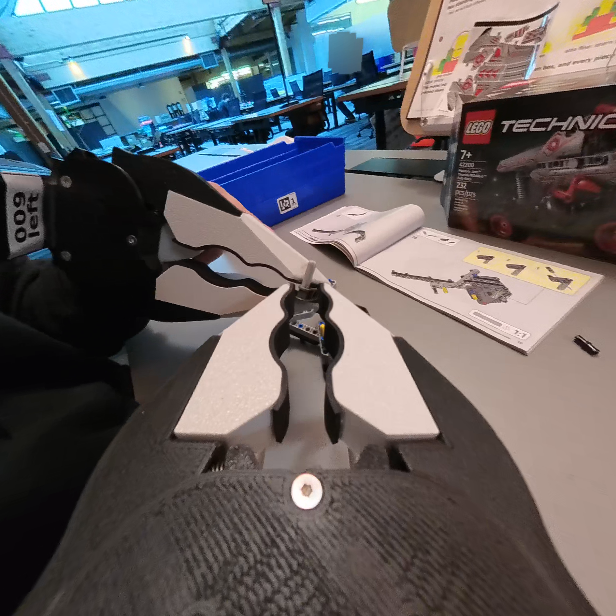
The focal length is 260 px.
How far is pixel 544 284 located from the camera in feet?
0.820

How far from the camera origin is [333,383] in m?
0.076

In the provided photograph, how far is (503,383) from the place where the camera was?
0.626 feet

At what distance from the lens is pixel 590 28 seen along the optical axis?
0.925ft

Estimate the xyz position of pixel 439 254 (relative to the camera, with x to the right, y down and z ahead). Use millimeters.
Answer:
(160, -65, 321)

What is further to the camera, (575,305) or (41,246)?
(575,305)

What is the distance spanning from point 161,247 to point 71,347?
0.162m

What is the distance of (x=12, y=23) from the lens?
413.2 cm

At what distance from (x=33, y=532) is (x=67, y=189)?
0.170 meters

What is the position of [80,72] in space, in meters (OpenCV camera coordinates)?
(-4.248, -4.395, 4.892)

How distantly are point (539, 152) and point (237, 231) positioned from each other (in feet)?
0.981

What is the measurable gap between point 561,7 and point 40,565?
635 millimetres

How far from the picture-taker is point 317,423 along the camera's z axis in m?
0.200

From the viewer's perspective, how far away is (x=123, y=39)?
482.8 cm

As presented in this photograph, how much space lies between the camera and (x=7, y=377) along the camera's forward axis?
0.584 ft

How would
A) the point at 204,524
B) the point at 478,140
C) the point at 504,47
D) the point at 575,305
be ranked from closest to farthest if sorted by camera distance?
1. the point at 204,524
2. the point at 575,305
3. the point at 478,140
4. the point at 504,47

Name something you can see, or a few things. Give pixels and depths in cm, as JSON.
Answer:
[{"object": "board", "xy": [501, 46], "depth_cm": 34.4}, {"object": "Lego box", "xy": [535, 171], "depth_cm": 26.1}, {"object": "blue bin", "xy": [281, 178], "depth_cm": 47.3}, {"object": "light grey axle", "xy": [310, 269], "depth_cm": 15.0}, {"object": "open instruction booklet", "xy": [468, 283], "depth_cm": 27.4}]

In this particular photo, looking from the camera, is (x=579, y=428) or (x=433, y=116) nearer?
(x=579, y=428)
